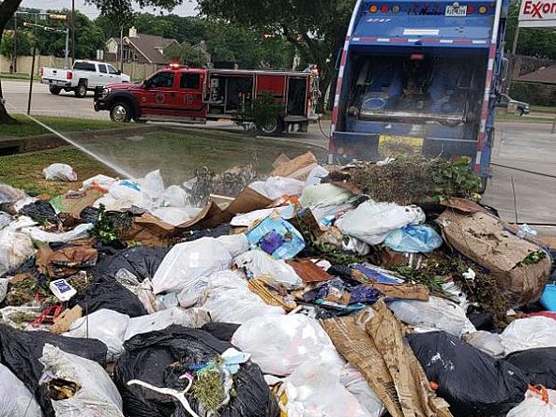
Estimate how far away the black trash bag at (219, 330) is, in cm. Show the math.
Endpoints: (199, 328), (234, 333)
Physical size: about 19.6 cm
Size in the image = sqrt((234 - 199)^2 + (333 - 328)^2) = 35 px
Focal length: about 640 px
Distance from the camera = focal length * physical size / size in the image = 640 * 19.6 / 35 = 358.4 cm
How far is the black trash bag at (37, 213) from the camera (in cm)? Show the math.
Endpoints: (25, 204), (59, 221)
Physical size: about 33.9 cm
Size in the image = sqrt((59 - 25)^2 + (221 - 204)^2) = 38 px
Distance from the camera = focal length * physical size / size in the image = 640 * 33.9 / 38 = 570.9 cm
